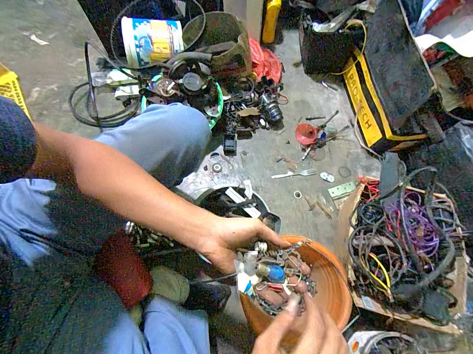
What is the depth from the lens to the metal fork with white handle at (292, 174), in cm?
82.7
